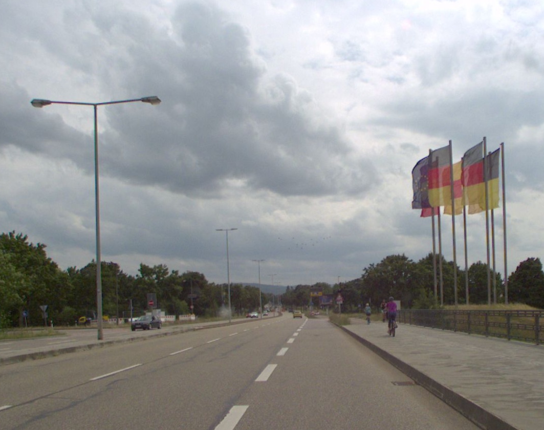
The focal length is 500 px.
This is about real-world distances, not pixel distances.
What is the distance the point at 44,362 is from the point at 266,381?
24.9 feet

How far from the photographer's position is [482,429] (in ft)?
18.5

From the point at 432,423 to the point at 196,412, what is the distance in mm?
3449

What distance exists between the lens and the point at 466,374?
348 inches

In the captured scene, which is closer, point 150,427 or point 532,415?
point 532,415

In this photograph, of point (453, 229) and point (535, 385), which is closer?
point (535, 385)

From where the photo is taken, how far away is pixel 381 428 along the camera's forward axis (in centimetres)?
590

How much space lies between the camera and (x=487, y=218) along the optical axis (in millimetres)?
54015

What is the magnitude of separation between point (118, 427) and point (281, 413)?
2253 millimetres

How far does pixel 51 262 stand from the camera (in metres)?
80.1

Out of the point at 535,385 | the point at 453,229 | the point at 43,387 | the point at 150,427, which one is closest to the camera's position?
the point at 150,427

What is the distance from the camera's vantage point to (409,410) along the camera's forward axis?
6911 mm

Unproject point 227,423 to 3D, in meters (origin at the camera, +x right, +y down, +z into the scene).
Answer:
(-0.59, 2.79, 6.43)

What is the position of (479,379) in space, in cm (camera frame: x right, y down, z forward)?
(374, 289, 830)

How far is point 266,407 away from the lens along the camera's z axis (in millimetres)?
7422

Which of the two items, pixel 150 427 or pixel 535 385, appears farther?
pixel 535 385

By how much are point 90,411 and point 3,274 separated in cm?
4067

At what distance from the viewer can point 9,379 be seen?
10.9 m

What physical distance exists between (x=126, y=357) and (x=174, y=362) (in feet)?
8.22

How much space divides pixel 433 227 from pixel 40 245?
191 ft

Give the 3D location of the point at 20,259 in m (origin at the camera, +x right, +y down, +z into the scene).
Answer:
(-35.54, 6.65, 73.56)

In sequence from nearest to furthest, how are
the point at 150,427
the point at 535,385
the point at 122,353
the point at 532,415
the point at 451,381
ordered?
1. the point at 532,415
2. the point at 150,427
3. the point at 535,385
4. the point at 451,381
5. the point at 122,353

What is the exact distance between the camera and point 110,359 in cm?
1506
